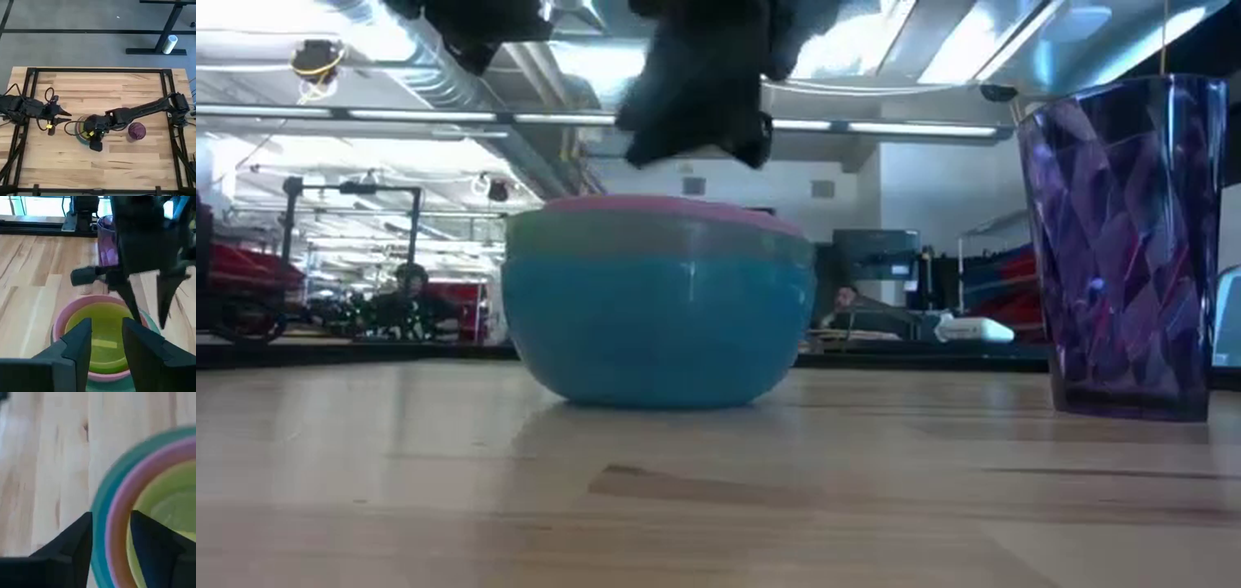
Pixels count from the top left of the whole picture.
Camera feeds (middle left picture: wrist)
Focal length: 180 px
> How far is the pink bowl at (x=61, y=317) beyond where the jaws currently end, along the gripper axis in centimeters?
Estimated 16.2 cm.
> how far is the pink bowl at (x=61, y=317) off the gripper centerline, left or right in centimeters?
From here, 6.0 cm to the left.
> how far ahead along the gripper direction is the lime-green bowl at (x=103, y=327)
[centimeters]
Estimated 18.8 cm.
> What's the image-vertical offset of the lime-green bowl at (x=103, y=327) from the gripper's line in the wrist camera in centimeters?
Just 10.8 cm down.
